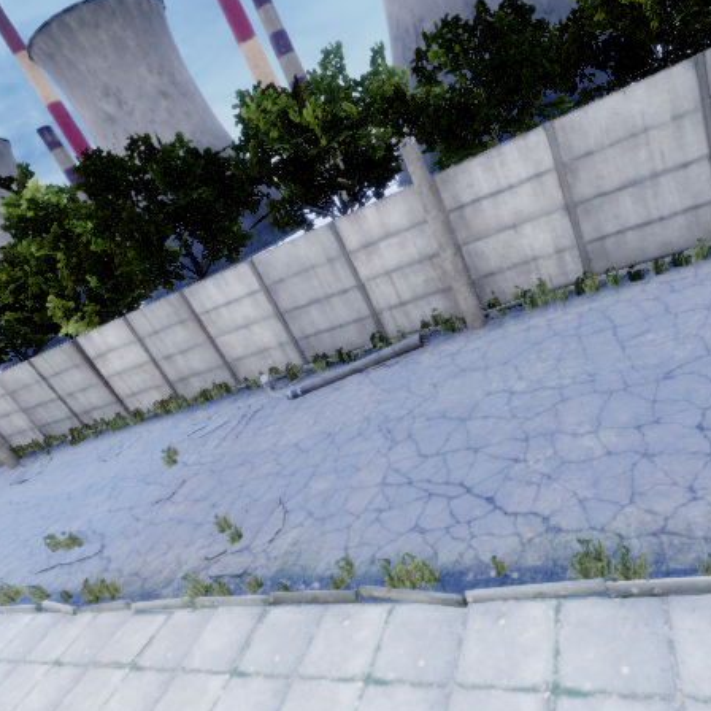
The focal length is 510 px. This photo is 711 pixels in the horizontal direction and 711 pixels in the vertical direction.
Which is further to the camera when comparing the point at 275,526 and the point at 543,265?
the point at 543,265

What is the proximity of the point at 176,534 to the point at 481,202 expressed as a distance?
1023 centimetres

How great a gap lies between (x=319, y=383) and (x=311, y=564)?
7.04 m

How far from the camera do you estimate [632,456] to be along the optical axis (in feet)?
20.8

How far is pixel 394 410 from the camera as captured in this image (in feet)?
35.7

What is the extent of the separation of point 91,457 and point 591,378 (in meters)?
17.4

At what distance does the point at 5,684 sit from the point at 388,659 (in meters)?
7.06

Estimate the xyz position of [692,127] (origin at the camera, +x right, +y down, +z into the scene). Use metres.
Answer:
(6.96, -4.65, 10.42)

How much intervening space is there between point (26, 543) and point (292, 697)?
11.7m

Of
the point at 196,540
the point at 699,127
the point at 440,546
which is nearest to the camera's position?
the point at 440,546

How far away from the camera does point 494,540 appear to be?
242 inches

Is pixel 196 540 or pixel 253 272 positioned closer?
pixel 196 540

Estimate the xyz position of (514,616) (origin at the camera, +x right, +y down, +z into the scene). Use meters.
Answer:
(1.69, 2.76, 5.04)

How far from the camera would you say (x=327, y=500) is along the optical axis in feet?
28.9

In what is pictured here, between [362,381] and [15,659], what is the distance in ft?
29.1

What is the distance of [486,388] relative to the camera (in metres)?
9.88

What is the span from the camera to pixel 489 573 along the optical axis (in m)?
5.70

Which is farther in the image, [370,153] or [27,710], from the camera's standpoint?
[370,153]

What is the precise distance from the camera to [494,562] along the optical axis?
5521 mm

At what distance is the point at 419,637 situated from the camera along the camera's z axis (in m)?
5.36

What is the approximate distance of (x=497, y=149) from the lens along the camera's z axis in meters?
12.0

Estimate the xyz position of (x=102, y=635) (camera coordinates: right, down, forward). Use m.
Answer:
(-4.12, 4.61, 8.27)

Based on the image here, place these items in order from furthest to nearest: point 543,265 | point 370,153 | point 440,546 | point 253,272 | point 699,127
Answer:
point 370,153 > point 253,272 > point 543,265 > point 699,127 > point 440,546
